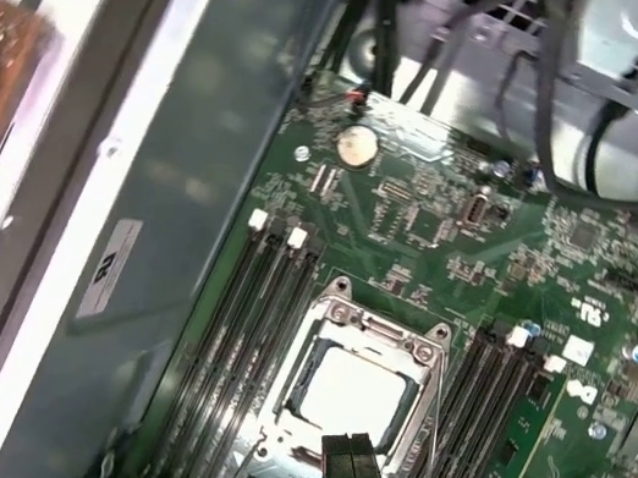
From the lens, the spot at (549, 48) is about 7.0 in away.
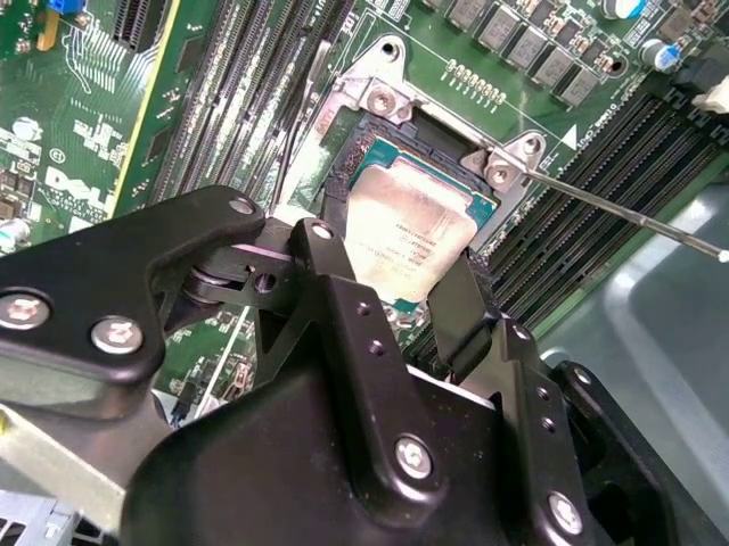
From the lens, the motherboard socket at (382, 108) is about 5.5 in away.
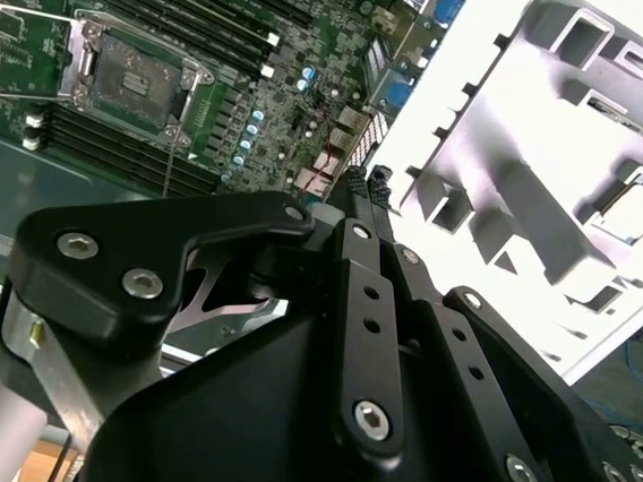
From the lens, the spot at (69, 111) is about 13.5 in away.
